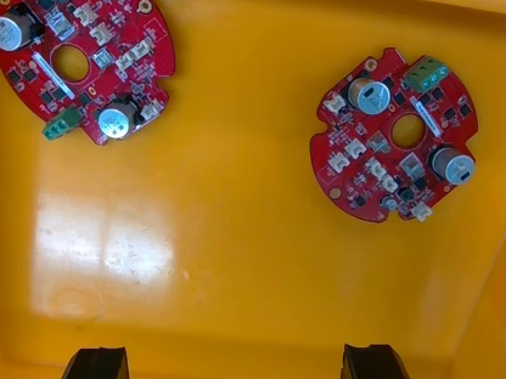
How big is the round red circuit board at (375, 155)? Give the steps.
Actual span ≈ 9.0 cm
Endpoints: (330, 198), (458, 79)
Apparent span = √((458 − 330)² + (198 − 79)²) = 175 px
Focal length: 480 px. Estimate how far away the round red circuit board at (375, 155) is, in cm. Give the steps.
Distance = focal length × actual span ÷ apparent span = 480 × 9.0 ÷ 175 = 24.7 cm
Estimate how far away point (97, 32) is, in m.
0.226
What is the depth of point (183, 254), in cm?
28.8
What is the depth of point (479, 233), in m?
0.283
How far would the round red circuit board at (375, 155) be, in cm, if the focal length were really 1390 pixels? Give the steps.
Distance = focal length × actual span ÷ apparent span = 1390 × 9.0 ÷ 175 = 71.5 cm
